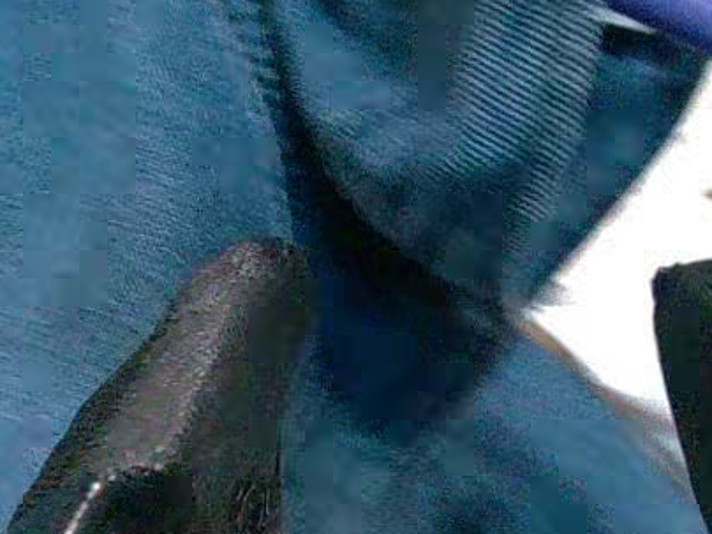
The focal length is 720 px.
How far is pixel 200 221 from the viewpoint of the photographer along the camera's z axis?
0.381 feet

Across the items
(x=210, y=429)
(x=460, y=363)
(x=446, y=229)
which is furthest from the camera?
(x=460, y=363)

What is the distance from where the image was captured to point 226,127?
0.382 feet

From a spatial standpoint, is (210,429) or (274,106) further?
(274,106)

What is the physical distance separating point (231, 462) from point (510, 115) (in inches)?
2.05

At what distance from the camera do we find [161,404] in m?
0.067

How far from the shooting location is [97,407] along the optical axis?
0.070m

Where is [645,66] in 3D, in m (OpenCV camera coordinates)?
(0.048, -0.033, 0.111)

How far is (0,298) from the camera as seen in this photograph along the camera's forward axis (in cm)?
11.1

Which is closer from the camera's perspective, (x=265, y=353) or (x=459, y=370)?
(x=265, y=353)

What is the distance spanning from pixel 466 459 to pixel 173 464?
0.099m

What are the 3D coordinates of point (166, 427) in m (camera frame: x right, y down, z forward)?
(-0.017, 0.014, 0.065)

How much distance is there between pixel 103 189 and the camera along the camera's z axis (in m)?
0.117

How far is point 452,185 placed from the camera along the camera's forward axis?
96 mm

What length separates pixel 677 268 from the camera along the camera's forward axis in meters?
0.091

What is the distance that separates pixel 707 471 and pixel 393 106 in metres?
0.064

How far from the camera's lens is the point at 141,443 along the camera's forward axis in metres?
0.064

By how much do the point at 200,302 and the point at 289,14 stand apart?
5.4 centimetres

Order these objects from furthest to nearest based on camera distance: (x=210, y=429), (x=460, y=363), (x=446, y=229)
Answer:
(x=460, y=363)
(x=446, y=229)
(x=210, y=429)

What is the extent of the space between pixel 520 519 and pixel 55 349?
98 millimetres

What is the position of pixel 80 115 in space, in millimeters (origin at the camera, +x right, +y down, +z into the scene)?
(-46, -25, 120)

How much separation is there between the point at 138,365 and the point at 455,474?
0.094 meters
